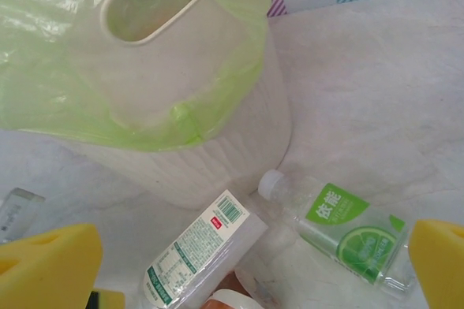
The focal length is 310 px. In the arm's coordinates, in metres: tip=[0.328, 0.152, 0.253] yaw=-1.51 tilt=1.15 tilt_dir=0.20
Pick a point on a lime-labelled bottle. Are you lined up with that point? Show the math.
Lime-labelled bottle: pixel (351, 228)
Going straight down, the gripper lands: below the picture
Error right in the picture ≈ 0.029 m
Error up in the picture ≈ 0.057 m
Picture right, in the arm's axes = (cos(yaw), sin(yaw)) = (cos(-1.51), sin(-1.51)) = (0.061, -0.998)
Picture up, in the arm's axes = (-sin(yaw), cos(yaw)) = (0.998, 0.061)
Move = error right × picture right + error up × picture up = 0.029 × (0.061, -0.998) + 0.057 × (0.998, 0.061) = (0.059, -0.025) m
New position = tip + move = (0.328, 0.152) + (0.059, -0.025) = (0.387, 0.127) m
Length of the move = √(0.059² + (-0.025)²) = 0.064 m
Lined up (within 0.02 m)? 0.064 ≥ 0.02, so no
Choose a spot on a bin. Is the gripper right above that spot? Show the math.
Bin: pixel (197, 135)
Going straight down, the gripper lands: below the picture
Error right in the picture ≈ -0.067 m
Error up in the picture ≈ 0.105 m
Picture right, in the arm's axes = (cos(yaw), sin(yaw)) = (cos(-1.51), sin(-1.51)) = (0.061, -0.998)
Picture up, in the arm's axes = (-sin(yaw), cos(yaw)) = (0.998, 0.061)
Move = error right × picture right + error up × picture up = -0.067 × (0.061, -0.998) + 0.105 × (0.998, 0.061) = (0.101, 0.073) m
New position = tip + move = (0.328, 0.152) + (0.101, 0.073) = (0.429, 0.225) m
Length of the move = √(0.101² + 0.073²) = 0.125 m
Lined up (within 0.02 m)? 0.125 ≥ 0.02, so no
